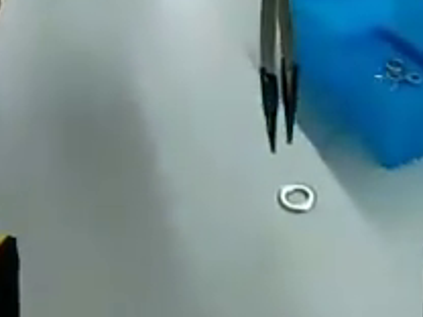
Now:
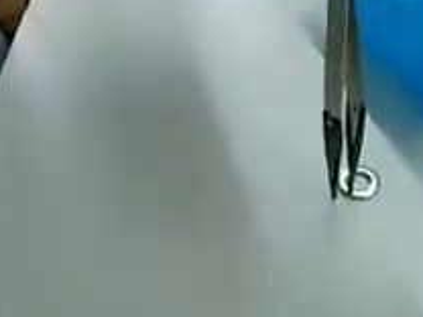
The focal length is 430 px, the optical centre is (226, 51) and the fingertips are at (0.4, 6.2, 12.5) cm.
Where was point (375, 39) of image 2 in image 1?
[314, 69]
